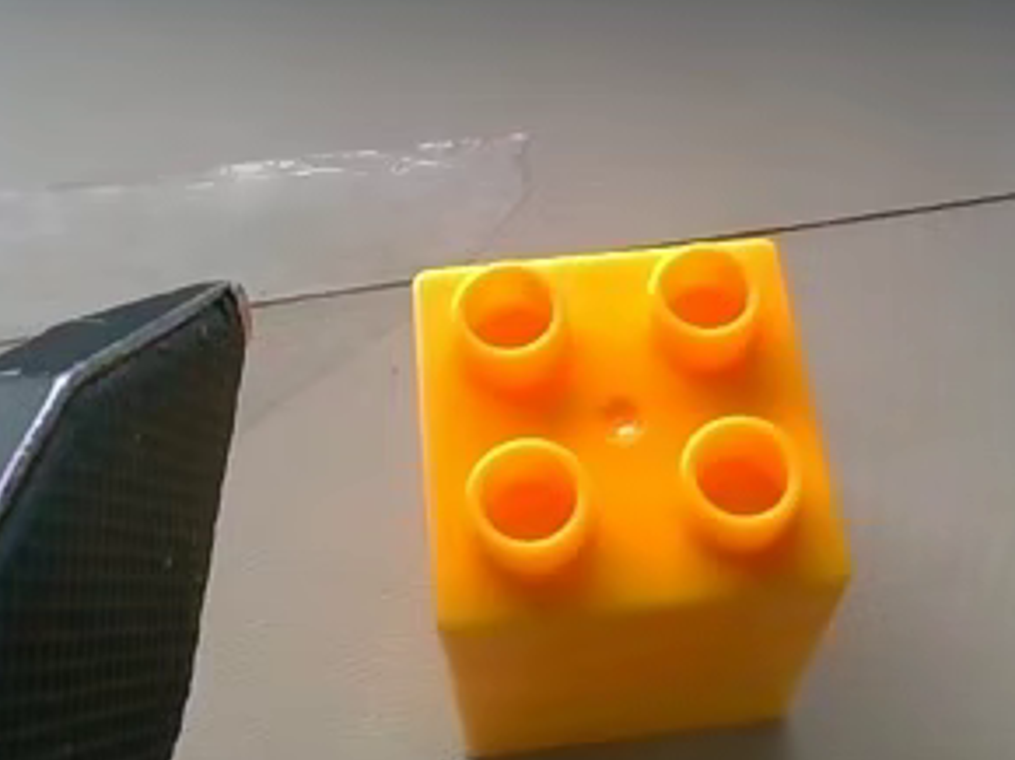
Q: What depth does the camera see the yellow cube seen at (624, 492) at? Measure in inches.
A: 4.1 in
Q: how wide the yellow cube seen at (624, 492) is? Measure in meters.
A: 0.030 m
